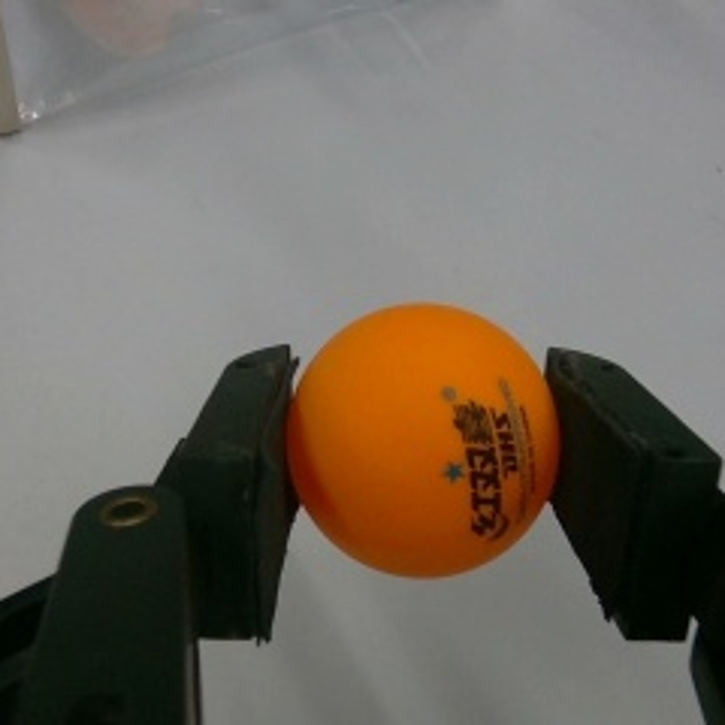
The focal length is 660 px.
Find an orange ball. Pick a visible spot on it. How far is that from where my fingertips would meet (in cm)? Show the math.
Where the fingertips would meet: pixel (416, 400), depth: about 11.2 cm
Orange ball: pixel (421, 424), depth: about 7.2 cm
Forward = object depth - fingertip depth = 7.2 - 11.2 = -4.0 cm
Right of the fingertips: about -0.3 cm
Down from the fingertips: about 0.0 cm
Straight-line distance = sqrt(forward^2 + right^2 + down^2) = sqrt((-4.0)^2 + (-0.3)^2 + 0.0^2) = 4.0 cm
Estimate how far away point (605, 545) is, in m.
0.078
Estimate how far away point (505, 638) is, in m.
0.166
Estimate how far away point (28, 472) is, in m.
0.174
